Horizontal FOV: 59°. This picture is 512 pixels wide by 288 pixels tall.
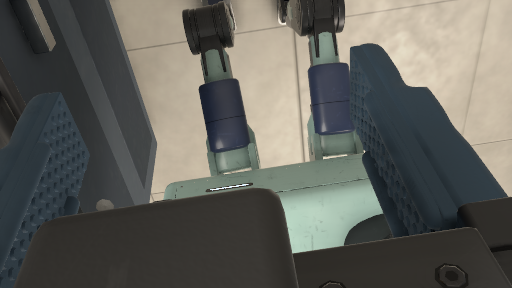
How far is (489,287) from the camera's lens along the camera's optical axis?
2.58 inches

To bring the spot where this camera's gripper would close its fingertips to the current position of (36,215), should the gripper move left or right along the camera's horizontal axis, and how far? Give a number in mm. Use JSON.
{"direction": "left", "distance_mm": 44}

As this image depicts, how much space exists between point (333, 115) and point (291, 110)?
675 mm

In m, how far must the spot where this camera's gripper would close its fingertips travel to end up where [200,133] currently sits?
1.315

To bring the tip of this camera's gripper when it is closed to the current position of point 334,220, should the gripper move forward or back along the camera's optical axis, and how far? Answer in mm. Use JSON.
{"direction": "forward", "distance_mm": 448}

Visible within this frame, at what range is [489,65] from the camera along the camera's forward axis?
1.397 meters

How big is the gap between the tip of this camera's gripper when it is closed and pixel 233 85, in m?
0.628

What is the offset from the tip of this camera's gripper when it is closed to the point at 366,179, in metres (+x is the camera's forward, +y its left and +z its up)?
(0.446, -0.162, -0.061)

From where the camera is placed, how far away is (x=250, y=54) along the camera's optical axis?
1304 millimetres

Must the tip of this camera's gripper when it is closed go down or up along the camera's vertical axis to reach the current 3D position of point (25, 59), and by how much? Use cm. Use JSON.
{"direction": "up", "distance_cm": 10.5}

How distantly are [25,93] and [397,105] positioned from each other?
24.35 inches

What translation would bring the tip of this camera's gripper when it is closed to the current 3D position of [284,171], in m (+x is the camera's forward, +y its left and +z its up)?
(0.488, -0.055, -0.053)

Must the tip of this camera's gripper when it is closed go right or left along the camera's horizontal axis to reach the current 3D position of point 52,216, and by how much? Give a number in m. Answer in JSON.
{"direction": "left", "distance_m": 0.043}

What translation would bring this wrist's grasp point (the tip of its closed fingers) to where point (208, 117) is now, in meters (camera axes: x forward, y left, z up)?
(0.619, 0.066, 0.031)

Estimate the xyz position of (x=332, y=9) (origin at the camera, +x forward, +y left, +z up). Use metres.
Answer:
(0.789, -0.133, 0.233)

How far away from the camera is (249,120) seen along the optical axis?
1.447 meters

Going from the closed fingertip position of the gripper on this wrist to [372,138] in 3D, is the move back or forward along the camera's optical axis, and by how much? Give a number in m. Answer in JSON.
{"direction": "back", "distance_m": 0.023}

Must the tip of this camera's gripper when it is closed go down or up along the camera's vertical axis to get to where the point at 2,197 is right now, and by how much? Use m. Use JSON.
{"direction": "down", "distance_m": 0.027}

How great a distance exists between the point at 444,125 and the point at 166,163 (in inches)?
57.49

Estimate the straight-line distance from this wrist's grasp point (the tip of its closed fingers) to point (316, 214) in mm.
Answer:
464
